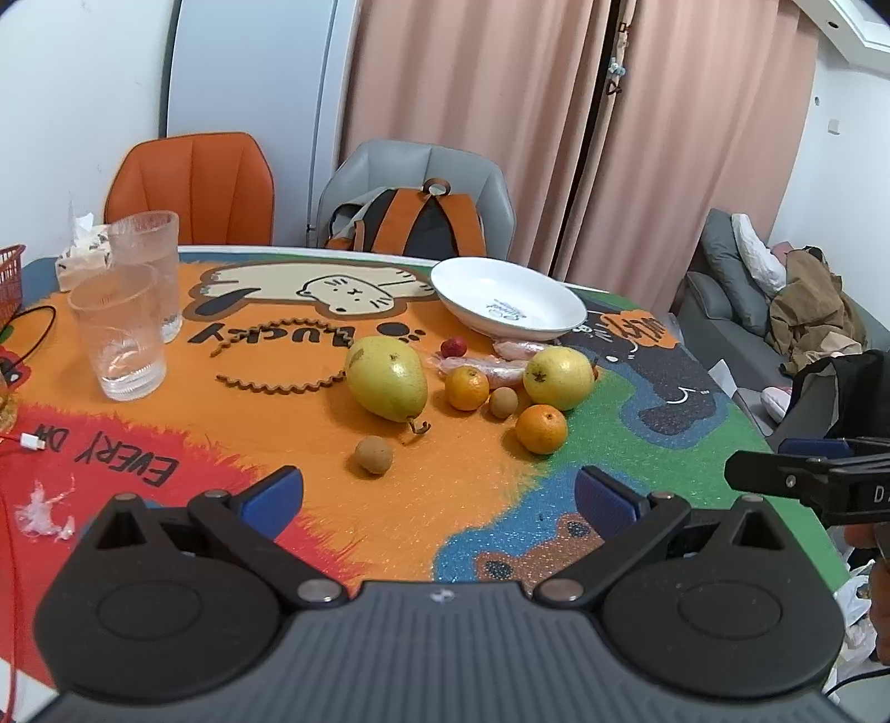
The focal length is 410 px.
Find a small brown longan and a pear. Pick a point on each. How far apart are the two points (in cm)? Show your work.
Small brown longan: pixel (372, 452), depth ≈ 28.6 cm
Pear: pixel (384, 372), depth ≈ 31.1 cm
Gap in the image plane ≈ 5.7 cm
Depth gap = 31.1 − 28.6 = 2.5 cm
Total distance = √(gap in the image plane² + depth gap²) = √(5.7² + 2.5²) = 6.2 cm
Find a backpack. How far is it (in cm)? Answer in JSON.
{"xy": [403, 222], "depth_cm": 86.6}
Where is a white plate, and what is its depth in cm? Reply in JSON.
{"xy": [502, 300], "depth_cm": 56.8}
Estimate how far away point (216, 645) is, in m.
0.042
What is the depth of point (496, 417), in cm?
37.0
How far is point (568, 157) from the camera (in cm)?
152.1
